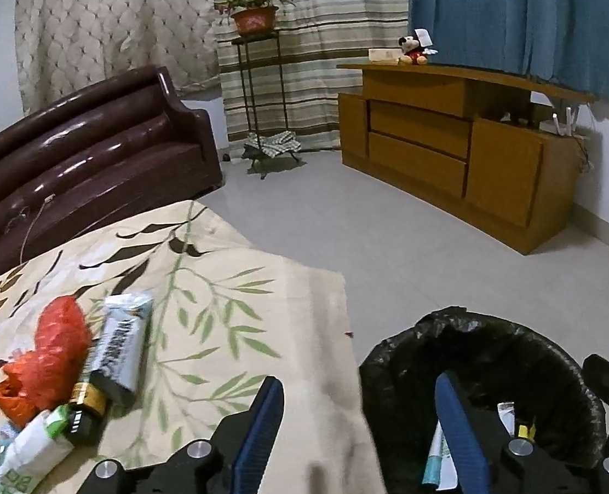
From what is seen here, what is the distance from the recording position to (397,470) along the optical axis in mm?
260

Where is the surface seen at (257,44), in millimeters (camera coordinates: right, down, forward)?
(-363, -1370, 1951)

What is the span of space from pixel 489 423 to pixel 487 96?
139.9cm

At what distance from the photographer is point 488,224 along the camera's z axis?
1268mm

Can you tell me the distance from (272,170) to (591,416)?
2.254 meters

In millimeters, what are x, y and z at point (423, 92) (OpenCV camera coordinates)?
(479, -688, 1284)

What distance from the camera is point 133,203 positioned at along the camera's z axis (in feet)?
5.661

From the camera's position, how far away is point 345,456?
0.450 feet

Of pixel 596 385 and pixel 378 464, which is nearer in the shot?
pixel 596 385

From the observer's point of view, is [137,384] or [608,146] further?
[608,146]

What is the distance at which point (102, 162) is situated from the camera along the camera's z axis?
6.167 ft

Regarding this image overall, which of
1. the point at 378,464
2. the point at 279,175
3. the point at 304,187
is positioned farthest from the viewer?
the point at 279,175

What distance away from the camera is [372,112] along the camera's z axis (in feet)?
5.548

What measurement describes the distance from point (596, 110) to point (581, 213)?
0.538m

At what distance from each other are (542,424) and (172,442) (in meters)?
0.341

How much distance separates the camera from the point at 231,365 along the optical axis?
0.179m

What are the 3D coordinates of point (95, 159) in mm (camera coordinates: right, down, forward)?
(-1382, -618, 1843)

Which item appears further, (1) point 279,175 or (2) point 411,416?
(1) point 279,175

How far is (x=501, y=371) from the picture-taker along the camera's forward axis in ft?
0.964

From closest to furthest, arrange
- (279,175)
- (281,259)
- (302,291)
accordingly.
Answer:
(302,291), (281,259), (279,175)

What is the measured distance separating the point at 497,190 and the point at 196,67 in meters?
2.246

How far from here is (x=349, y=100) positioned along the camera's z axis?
181.6 centimetres

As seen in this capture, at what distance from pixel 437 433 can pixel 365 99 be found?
67.97 inches
